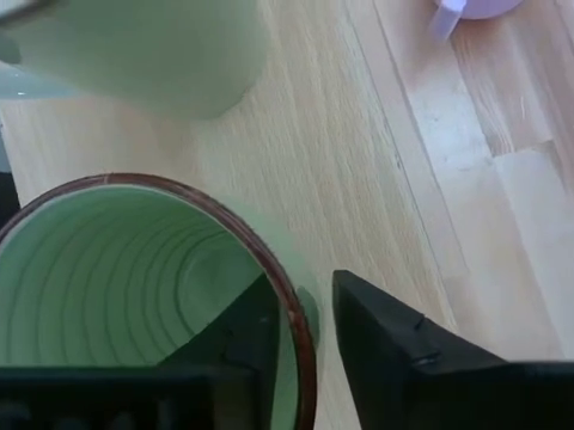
Is the spot at pixel <251, 335> more remote from the camera than the spot at pixel <38, 121>?
A: Yes
B: No
B
How big is the depth gap between the spot at pixel <536, 120> and the spot at pixel <160, 130>?
A: 7.6 cm
B: 10.7 cm
B
Give an estimate of the distance between the spot at pixel <160, 130> and the spot at pixel <462, 80>.
A: 24.2 cm
B: 16.5 cm
A
is the spot at pixel <344, 19> further away than 10 cm from cam
A: Yes
B: No
A
When you look at this picture and think about how far things are from the camera, which would you say is nearer, the spot at pixel <462, 80> or the spot at pixel <364, 226>?
A: the spot at pixel <462, 80>
B: the spot at pixel <364, 226>
B
